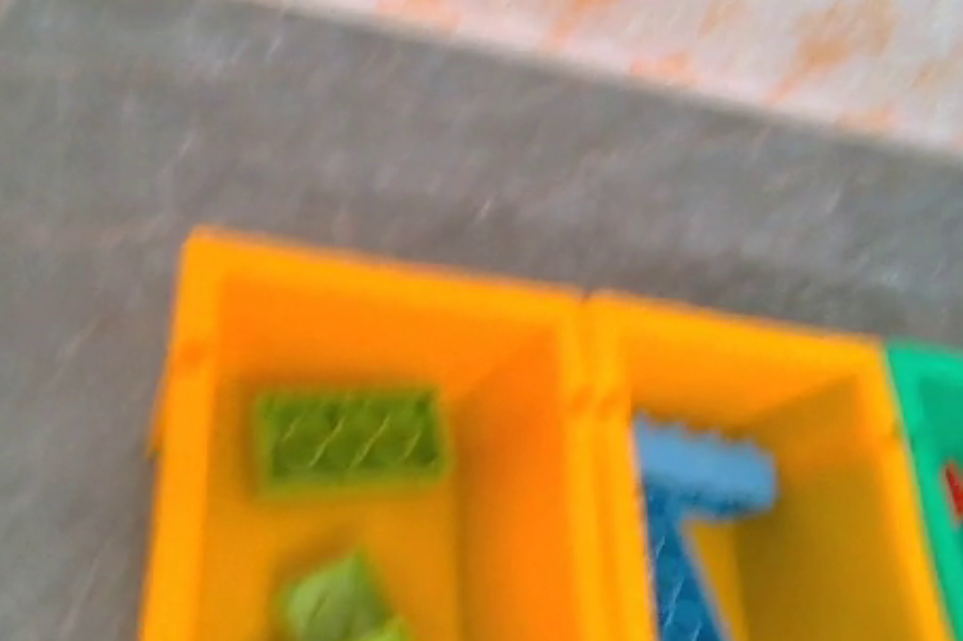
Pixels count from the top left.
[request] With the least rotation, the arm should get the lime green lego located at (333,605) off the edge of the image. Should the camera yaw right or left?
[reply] right
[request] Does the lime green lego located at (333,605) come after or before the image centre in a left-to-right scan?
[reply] before
